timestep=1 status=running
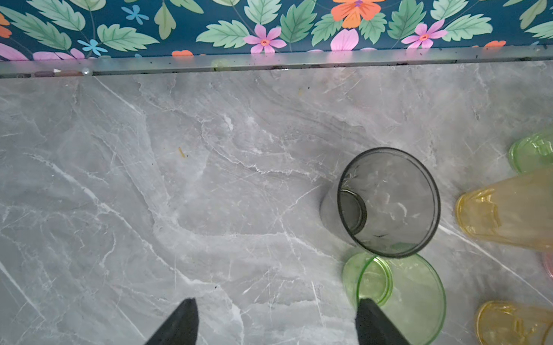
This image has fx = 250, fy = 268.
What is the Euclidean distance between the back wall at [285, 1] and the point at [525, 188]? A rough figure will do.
About 13 inches.

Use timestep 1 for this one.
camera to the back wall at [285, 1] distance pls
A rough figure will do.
About 13 inches.

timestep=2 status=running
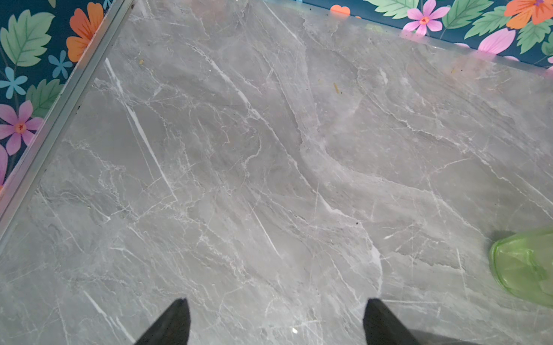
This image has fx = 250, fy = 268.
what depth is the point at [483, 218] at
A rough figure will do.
About 12 inches.

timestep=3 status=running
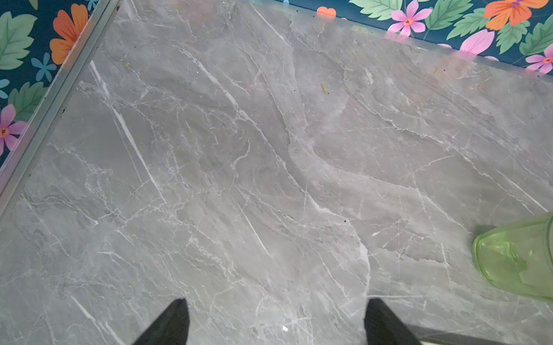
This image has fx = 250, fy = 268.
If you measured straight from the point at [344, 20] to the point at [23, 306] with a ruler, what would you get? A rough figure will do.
About 20 inches.

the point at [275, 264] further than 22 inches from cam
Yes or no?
No.

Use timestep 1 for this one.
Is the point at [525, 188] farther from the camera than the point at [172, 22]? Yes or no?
No.

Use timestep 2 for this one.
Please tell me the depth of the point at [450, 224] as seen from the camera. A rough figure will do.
About 12 inches.

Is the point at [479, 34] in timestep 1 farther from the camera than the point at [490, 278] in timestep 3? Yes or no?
Yes.

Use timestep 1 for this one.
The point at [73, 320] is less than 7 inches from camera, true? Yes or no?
No.

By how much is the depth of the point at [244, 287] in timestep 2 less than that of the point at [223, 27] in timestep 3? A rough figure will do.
4 inches.

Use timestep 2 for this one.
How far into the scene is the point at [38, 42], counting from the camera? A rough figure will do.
About 13 inches.

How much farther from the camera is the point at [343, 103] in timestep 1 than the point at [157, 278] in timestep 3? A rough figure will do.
4 inches.

